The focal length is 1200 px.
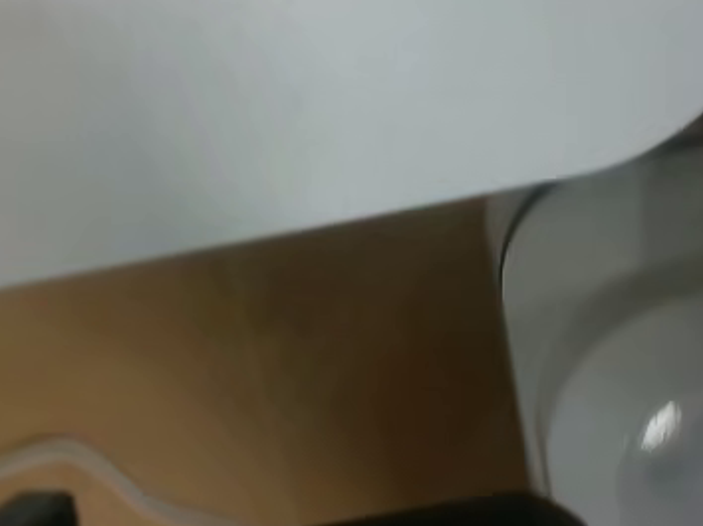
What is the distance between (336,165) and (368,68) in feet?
0.071

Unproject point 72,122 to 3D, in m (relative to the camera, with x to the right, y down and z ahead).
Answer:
(-0.057, -0.029, 0.252)

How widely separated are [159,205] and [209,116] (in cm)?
2.3

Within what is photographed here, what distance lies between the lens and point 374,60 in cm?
24.3

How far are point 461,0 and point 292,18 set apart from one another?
1.32 inches

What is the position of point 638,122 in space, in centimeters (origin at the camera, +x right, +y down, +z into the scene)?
(5.9, -2.9, 24.4)

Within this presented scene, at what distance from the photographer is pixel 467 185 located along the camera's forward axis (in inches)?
9.93

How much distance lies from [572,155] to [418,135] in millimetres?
32

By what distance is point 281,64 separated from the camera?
244 millimetres

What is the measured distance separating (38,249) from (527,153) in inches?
4.17

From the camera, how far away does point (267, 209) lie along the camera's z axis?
25.7 cm

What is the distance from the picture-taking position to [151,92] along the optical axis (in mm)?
248

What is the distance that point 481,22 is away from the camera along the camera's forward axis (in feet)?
0.782

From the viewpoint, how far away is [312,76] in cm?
24.5

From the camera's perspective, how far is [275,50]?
0.243 m

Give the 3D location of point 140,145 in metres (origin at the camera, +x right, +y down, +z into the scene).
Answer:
(-0.043, -0.024, 0.253)

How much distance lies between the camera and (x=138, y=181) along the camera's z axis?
25.6 cm
